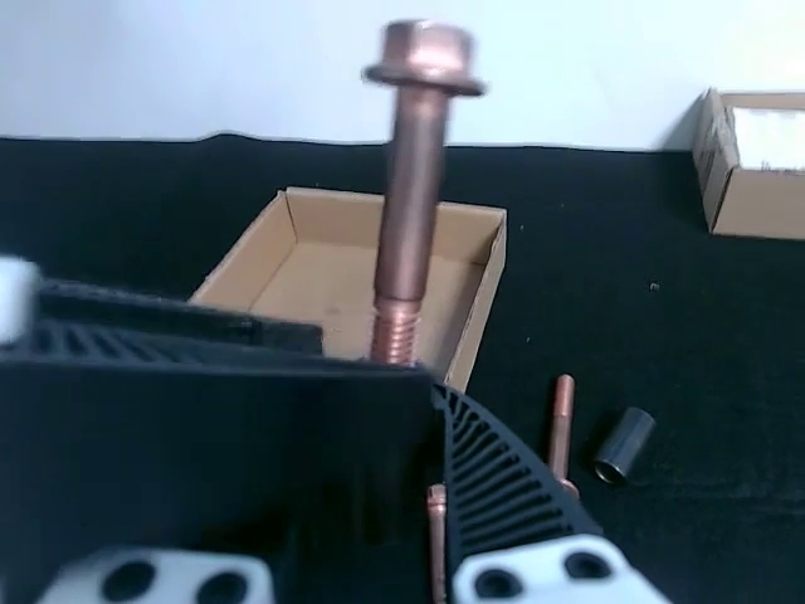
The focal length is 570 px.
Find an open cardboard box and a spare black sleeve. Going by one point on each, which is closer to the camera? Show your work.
Open cardboard box: pixel (484, 291), depth ≈ 33.4 cm
Spare black sleeve: pixel (625, 446), depth ≈ 26.3 cm
Compare the depths: 26.3 < 33.4
Closer to the camera: spare black sleeve
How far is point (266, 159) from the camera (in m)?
0.533
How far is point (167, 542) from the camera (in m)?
0.074
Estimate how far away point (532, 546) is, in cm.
8.0
